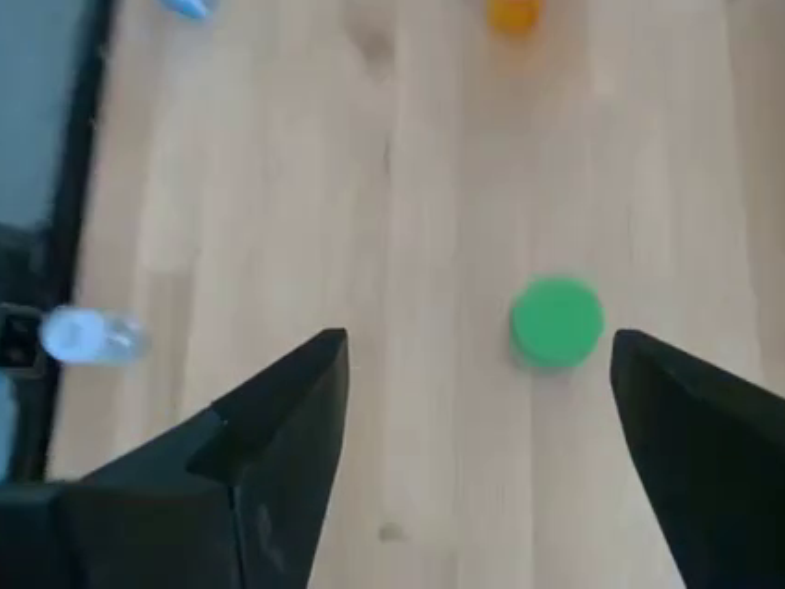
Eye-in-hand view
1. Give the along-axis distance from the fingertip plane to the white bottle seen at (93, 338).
22.7 centimetres.
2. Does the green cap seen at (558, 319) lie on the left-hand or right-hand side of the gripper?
Right.
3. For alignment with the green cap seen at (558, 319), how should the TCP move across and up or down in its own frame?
5.9 centimetres to the right, 8.2 centimetres down.
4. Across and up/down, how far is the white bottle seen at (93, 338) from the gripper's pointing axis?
21.1 centimetres to the left, 12.4 centimetres down.
